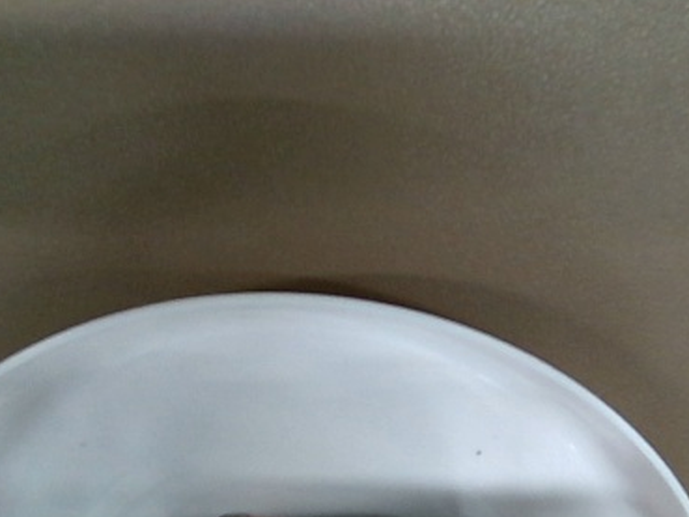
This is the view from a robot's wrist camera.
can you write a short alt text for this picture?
a blurry close-up of part of a round white plate on a plain brown surface.
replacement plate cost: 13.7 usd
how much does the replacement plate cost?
13.7 usd
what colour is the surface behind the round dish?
it's a dull brown.
Not the pixel distance, the real one: how far is the point at (385, 463) from the small white plate seen at (275, 364), in inches?
1.3 inches
does the point at (385, 463) exceed 3 inches in distance from the camera
Yes
Let me know the depth of the small white plate seen at (275, 364). (in inches)
5.5 inches
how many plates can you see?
just one
How far is the point at (25, 409) from the point at (249, 79), in inches?
3.0 inches
